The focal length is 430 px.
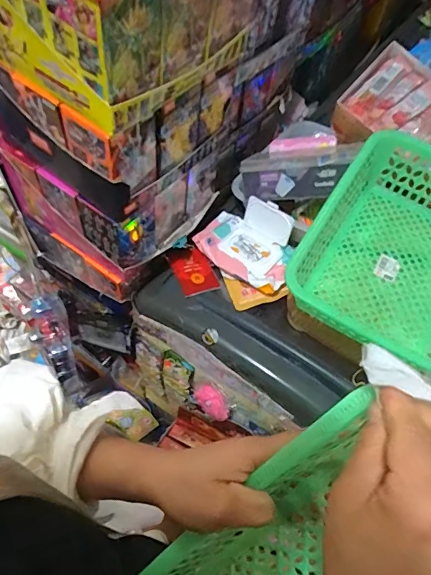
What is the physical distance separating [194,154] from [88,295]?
0.32m

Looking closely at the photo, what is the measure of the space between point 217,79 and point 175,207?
0.18 metres

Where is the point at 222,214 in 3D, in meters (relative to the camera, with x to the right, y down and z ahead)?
(0.010, -0.115, 0.758)

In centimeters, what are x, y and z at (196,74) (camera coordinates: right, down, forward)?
(-2.3, -22.3, 51.0)

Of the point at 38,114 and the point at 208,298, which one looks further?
the point at 208,298

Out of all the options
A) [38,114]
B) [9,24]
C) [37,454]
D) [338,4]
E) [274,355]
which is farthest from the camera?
[338,4]

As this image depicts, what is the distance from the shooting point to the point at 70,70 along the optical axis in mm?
420

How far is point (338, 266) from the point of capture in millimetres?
601

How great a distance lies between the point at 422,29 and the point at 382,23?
0.13 m

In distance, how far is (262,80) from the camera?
28.31 inches

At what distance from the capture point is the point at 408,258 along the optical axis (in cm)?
62.2

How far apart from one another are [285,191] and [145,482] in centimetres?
52.3

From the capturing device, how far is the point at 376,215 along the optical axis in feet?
2.14

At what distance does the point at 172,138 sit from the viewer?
54.4 centimetres

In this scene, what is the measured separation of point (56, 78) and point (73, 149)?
0.246ft

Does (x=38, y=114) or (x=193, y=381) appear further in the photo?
(x=193, y=381)

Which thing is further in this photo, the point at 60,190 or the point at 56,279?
the point at 56,279

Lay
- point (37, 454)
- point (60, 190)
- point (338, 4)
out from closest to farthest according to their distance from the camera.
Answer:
1. point (37, 454)
2. point (60, 190)
3. point (338, 4)

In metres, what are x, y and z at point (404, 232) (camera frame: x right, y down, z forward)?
(0.266, -0.071, 0.645)

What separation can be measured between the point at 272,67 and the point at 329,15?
212mm

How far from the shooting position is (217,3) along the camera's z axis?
0.49 meters

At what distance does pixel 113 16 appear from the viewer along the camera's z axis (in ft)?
1.26

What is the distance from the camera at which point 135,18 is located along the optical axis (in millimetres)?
405
